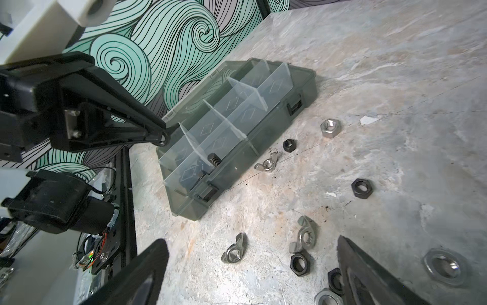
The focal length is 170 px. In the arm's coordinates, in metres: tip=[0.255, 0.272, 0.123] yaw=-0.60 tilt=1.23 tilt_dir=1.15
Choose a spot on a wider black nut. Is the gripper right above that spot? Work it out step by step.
Wider black nut: pixel (300, 264)
Going straight down, the gripper lands at: (297, 275)
Error right in the picture ≈ 0.003 m
Error up in the picture ≈ 0.009 m
Picture right, in the arm's axes = (cos(yaw), sin(yaw)) = (cos(-0.60), sin(-0.60)) = (0.825, -0.565)
Picture up, in the arm's axes = (-sin(yaw), cos(yaw)) = (0.565, 0.825)
Move = error right × picture right + error up × picture up = 0.003 × (0.825, -0.565) + 0.009 × (0.565, 0.825) = (0.008, 0.006) m
Goal = tip + move = (0.255, 0.272) + (0.008, 0.006) = (0.263, 0.278) m
Length of the move = √(0.008² + 0.006²) = 0.010 m
Lined up (within 0.02 m)? 0.010 < 0.02, so yes
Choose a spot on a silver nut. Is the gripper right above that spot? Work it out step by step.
Silver nut: pixel (330, 126)
Going straight down, the gripper lands at: (297, 275)
Error right in the picture ≈ 0.081 m
Error up in the picture ≈ 0.168 m
Picture right, in the arm's axes = (cos(yaw), sin(yaw)) = (cos(-0.60), sin(-0.60)) = (0.825, -0.565)
Picture up, in the arm's axes = (-sin(yaw), cos(yaw)) = (0.565, 0.825)
Move = error right × picture right + error up × picture up = 0.081 × (0.825, -0.565) + 0.168 × (0.565, 0.825) = (0.162, 0.093) m
Goal = tip + move = (0.255, 0.272) + (0.162, 0.093) = (0.417, 0.365) m
Length of the move = √(0.162² + 0.093²) = 0.187 m
Lined up (within 0.02 m)? 0.187 ≥ 0.02, so no
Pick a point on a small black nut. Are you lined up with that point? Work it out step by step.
Small black nut: pixel (361, 194)
Going straight down, the gripper lands at: (297, 275)
Error right in the picture ≈ 0.081 m
Error up in the picture ≈ 0.063 m
Picture right, in the arm's axes = (cos(yaw), sin(yaw)) = (cos(-0.60), sin(-0.60)) = (0.825, -0.565)
Picture up, in the arm's axes = (-sin(yaw), cos(yaw)) = (0.565, 0.825)
Move = error right × picture right + error up × picture up = 0.081 × (0.825, -0.565) + 0.063 × (0.565, 0.825) = (0.102, 0.006) m
Goal = tip + move = (0.255, 0.272) + (0.102, 0.006) = (0.357, 0.278) m
Length of the move = √(0.102² + 0.006²) = 0.102 m
Lined up (within 0.02 m)? 0.102 ≥ 0.02, so no
